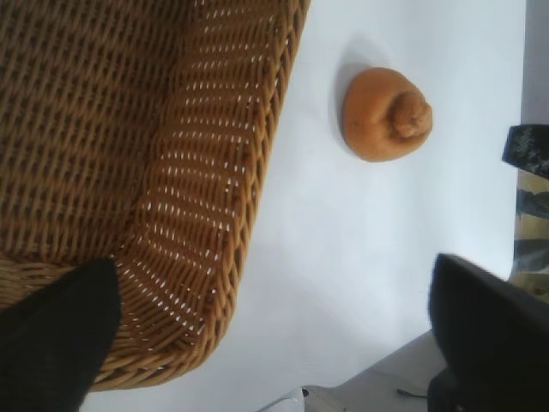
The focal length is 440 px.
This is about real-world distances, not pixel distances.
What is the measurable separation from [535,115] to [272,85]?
0.56 meters

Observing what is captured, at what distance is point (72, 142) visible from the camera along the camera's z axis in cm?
25.2

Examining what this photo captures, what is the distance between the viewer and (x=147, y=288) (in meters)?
0.26

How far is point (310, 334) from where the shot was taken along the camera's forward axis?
0.42m

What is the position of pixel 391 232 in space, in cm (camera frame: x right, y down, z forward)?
(12.1, 4.1, 48.2)

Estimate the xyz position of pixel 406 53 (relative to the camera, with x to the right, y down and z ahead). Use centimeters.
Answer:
(12.8, -14.3, 45.1)

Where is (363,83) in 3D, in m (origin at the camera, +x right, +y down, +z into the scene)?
(0.075, -0.100, 0.402)

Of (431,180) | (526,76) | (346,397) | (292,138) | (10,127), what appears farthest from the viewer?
(526,76)

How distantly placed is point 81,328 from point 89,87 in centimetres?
18.7

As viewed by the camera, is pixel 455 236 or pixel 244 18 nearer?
pixel 244 18

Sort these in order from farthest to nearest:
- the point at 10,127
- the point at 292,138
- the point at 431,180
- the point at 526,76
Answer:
the point at 526,76 > the point at 431,180 > the point at 292,138 > the point at 10,127

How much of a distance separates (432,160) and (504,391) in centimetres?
44.7

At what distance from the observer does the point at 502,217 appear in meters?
0.65

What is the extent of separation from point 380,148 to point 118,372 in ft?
0.95

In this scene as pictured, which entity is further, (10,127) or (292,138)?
(292,138)

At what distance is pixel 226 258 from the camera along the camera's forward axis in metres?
0.23

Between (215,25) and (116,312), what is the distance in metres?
0.20

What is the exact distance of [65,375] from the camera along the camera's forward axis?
0.10 m

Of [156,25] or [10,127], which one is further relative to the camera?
[156,25]

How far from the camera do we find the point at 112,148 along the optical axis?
0.876 ft

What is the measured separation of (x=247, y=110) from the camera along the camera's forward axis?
0.24 metres

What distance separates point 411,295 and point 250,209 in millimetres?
353

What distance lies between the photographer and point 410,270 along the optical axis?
51.6cm
